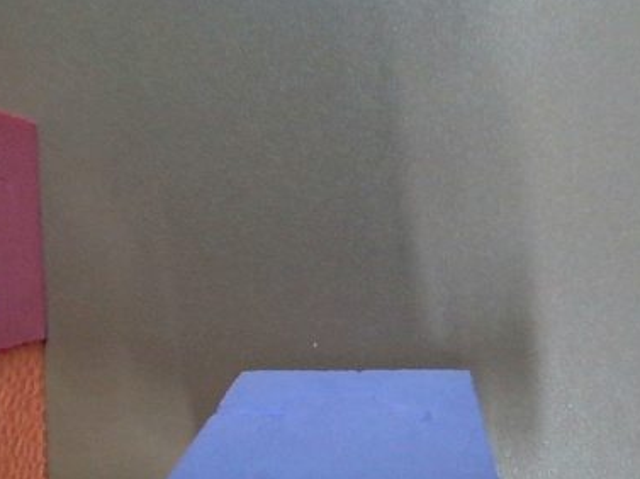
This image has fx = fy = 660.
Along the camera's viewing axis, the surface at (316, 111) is 17.8 cm out.
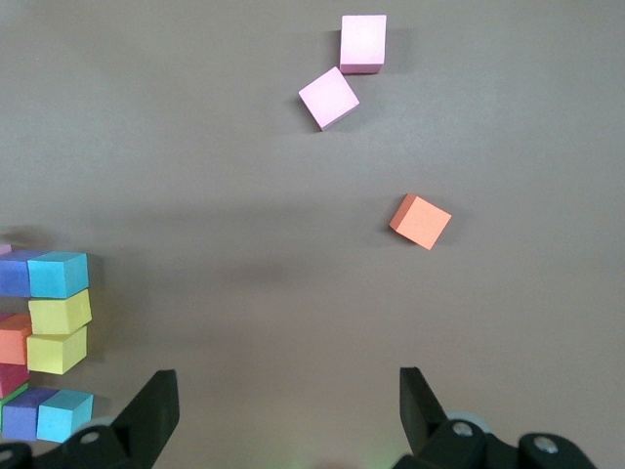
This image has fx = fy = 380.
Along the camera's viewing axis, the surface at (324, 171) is 60.0 cm out.
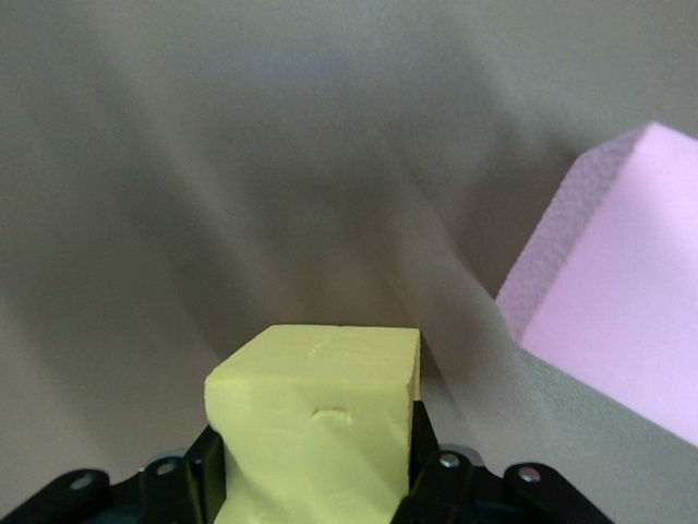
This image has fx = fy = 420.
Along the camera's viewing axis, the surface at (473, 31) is 14.8 cm out.
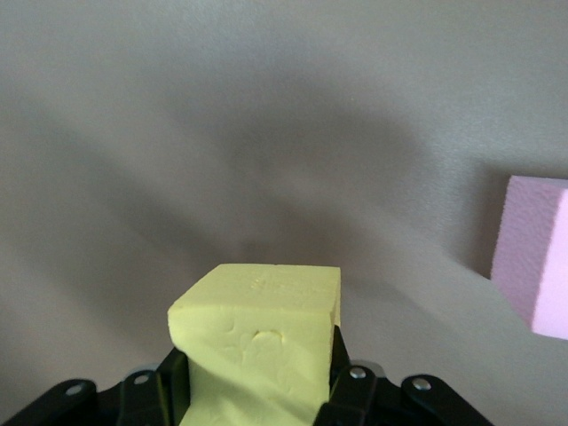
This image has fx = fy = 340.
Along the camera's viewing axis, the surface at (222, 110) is 21.2 cm out.
